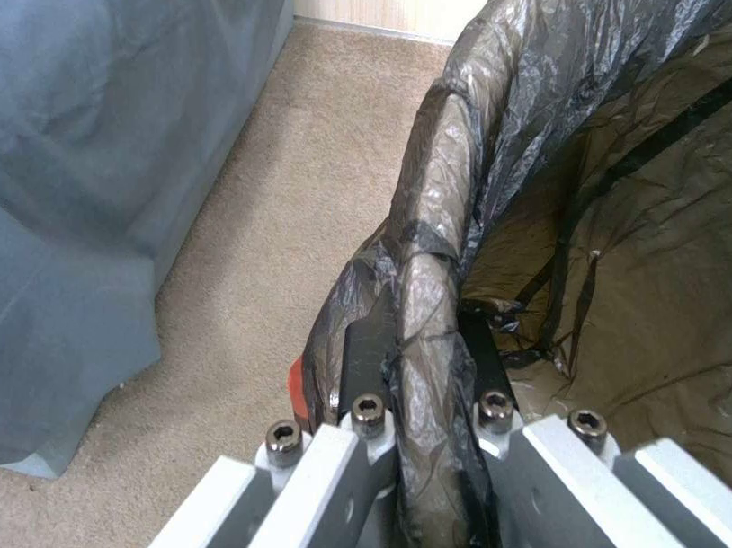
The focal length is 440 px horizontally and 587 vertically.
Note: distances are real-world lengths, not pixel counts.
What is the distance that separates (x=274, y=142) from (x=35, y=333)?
0.487 m

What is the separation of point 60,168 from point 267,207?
0.347 m

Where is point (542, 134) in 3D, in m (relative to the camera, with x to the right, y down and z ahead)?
(0.065, -0.039, 0.159)

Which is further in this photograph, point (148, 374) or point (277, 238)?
point (277, 238)

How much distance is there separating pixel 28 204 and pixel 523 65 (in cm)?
33.3

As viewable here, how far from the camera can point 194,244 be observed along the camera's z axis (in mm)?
631

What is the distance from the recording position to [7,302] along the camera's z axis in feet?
0.965

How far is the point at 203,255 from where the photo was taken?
62.2 cm

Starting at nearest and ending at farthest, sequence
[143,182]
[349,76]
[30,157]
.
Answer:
[30,157] → [143,182] → [349,76]

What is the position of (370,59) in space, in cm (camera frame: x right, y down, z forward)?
(0.8, -32.7, 88.5)

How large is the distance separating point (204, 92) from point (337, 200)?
236 millimetres

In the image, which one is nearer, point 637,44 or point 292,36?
point 637,44

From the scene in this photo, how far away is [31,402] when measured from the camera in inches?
13.26

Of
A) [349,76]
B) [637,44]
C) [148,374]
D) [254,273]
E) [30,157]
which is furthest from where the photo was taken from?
[349,76]

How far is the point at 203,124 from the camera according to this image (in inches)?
20.33

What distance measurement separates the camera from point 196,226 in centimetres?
65.0

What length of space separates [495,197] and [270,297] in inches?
18.66

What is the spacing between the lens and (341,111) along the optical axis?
79.7 centimetres

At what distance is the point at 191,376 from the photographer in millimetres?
528

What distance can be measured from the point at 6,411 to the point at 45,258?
0.100 m

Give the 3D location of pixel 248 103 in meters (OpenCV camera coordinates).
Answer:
(-0.164, -0.179, 0.613)

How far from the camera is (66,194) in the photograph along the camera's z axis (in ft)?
1.114
